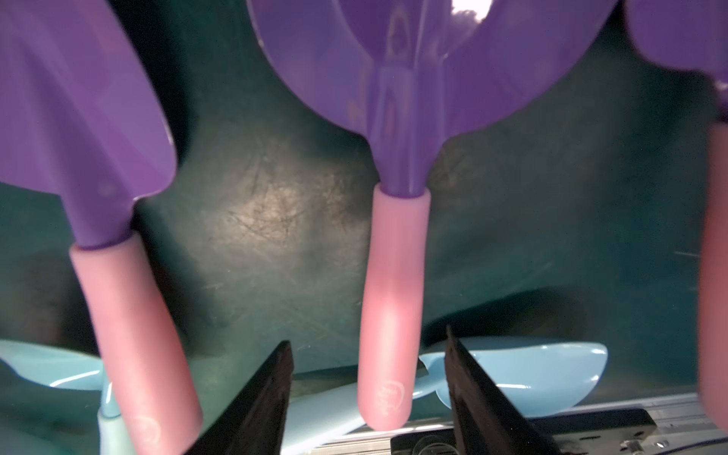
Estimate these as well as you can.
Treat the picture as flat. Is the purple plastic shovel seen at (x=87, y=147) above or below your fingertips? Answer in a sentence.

In the picture, the purple plastic shovel seen at (x=87, y=147) is above the fingertips.

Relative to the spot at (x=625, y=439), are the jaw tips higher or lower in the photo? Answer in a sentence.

The jaw tips are higher in the photo.

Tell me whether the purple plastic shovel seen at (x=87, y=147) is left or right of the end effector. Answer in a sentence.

In this image, the purple plastic shovel seen at (x=87, y=147) sits on the gripper's left.

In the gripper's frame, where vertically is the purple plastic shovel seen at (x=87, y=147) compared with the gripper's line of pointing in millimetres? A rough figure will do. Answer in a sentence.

On the wrist cam picture, the purple plastic shovel seen at (x=87, y=147) is away from where the fingers aim, vertically, by 71 mm up.

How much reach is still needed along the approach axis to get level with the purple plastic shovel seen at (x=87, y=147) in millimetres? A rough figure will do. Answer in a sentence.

For the fingertips to be even with the purple plastic shovel seen at (x=87, y=147), the arm must advance 11 mm.

